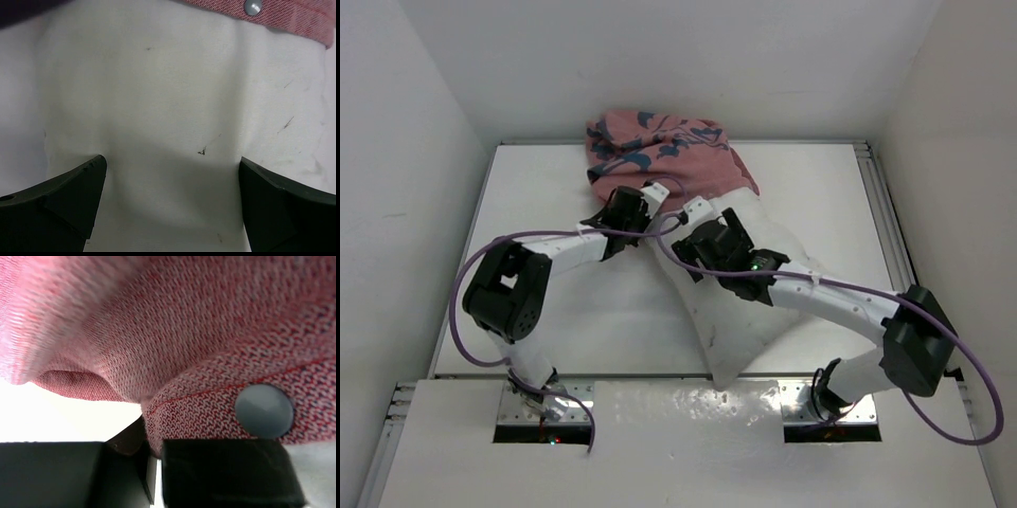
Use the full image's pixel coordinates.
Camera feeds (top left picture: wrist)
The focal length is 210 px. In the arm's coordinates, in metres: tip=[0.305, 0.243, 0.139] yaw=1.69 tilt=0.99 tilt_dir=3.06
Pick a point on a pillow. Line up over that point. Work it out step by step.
Pillow: at (157, 105)
Spot straight below the gripper: (167, 159)
Offset right in the picture ≈ -0.013 m
Offset up in the picture ≈ 0.035 m
Picture right, in the arm's axes = (cos(yaw), sin(yaw)) = (cos(1.69), sin(1.69)) = (-0.119, 0.993)
Picture up, in the arm's axes = (-sin(yaw), cos(yaw)) = (-0.993, -0.119)
Move = offset right · picture right + offset up · picture up = -0.013 · (-0.119, 0.993) + 0.035 · (-0.993, -0.119) = (-0.033, -0.017) m
Goal = tip + move = (0.305, 0.243) + (-0.033, -0.017) = (0.272, 0.226) m
Length of the move = √((-0.033)² + (-0.017)²) = 0.037 m
Already lined up (within 0.02 m)? 0.037 ≥ 0.02, so no
